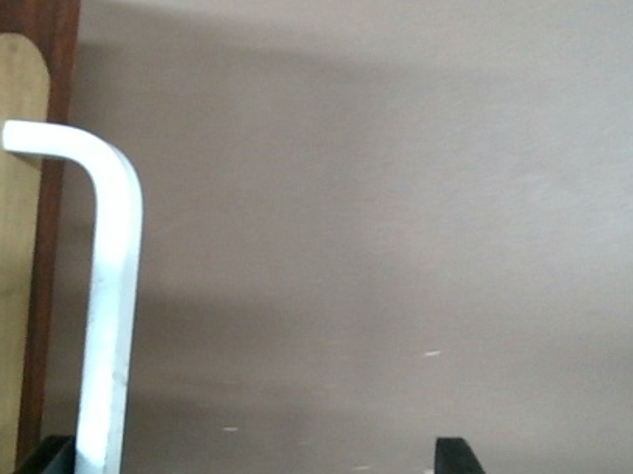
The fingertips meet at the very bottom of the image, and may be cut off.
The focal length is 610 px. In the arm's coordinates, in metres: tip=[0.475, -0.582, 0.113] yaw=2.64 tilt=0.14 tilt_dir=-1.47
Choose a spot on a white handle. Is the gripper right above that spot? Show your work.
White handle: at (111, 359)
Going straight down, the gripper lands at: (295, 379)
Error right in the picture ≈ -0.031 m
Error up in the picture ≈ 0.034 m
Picture right, in the arm's axes = (cos(yaw), sin(yaw)) = (cos(2.64), sin(2.64)) = (-0.877, 0.481)
Picture up, in the arm's axes = (-sin(yaw), cos(yaw)) = (-0.481, -0.877)
Move = error right · picture right + error up · picture up = -0.031 · (-0.877, 0.481) + 0.034 · (-0.481, -0.877) = (0.011, -0.045) m
Goal = tip + move = (0.475, -0.582) + (0.011, -0.045) = (0.486, -0.627) m
Distance to move = √(0.011² + (-0.045)²) = 0.046 m
Lined up (within 0.02 m)? 0.046 ≥ 0.02, so no
